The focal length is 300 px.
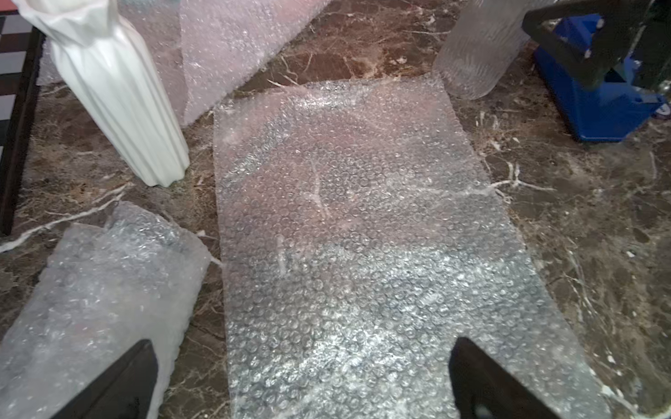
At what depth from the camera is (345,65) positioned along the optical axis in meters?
0.411

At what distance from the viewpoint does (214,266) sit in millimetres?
283

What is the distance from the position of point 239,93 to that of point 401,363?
325 millimetres

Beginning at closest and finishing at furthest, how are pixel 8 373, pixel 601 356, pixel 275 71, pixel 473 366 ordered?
pixel 473 366 → pixel 8 373 → pixel 601 356 → pixel 275 71

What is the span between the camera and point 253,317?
0.274 metres

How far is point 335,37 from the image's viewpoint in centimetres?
43.0

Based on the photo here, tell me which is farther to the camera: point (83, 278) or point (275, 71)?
point (275, 71)

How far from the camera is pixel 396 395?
0.898ft

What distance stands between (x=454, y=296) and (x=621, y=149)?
316 millimetres

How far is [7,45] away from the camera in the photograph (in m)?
0.300

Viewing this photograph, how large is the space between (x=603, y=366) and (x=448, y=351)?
14.3 centimetres

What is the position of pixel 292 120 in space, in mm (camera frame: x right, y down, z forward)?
(-54, -103, 361)

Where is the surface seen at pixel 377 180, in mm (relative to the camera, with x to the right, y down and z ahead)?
(45, -32, 349)

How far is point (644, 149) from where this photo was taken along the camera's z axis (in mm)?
437

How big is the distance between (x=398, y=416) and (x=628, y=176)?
0.391m

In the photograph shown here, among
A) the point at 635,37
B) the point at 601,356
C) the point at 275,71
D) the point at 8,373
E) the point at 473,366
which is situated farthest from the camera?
the point at 275,71

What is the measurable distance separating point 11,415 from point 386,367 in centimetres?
25.2

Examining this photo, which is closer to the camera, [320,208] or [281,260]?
[281,260]

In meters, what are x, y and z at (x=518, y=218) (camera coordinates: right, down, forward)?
(0.199, 0.007, 0.362)

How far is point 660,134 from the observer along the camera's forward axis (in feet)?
1.488

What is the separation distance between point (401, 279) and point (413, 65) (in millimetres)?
284

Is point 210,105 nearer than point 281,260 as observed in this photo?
No

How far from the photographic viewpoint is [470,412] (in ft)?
0.312
